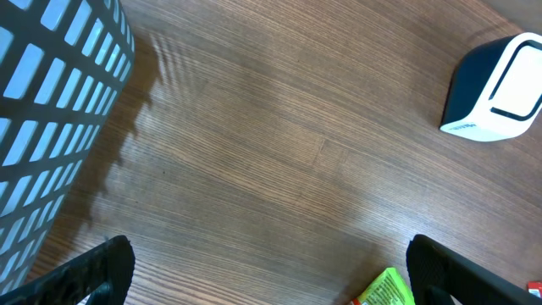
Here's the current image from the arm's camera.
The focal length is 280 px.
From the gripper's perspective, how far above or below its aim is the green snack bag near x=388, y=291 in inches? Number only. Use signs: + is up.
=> -9.8
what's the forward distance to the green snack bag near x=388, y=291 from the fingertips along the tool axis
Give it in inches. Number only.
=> 6.7
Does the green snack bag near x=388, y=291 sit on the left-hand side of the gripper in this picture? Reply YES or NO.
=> NO
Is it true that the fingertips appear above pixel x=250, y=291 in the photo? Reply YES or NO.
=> YES
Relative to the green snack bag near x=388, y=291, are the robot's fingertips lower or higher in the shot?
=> higher
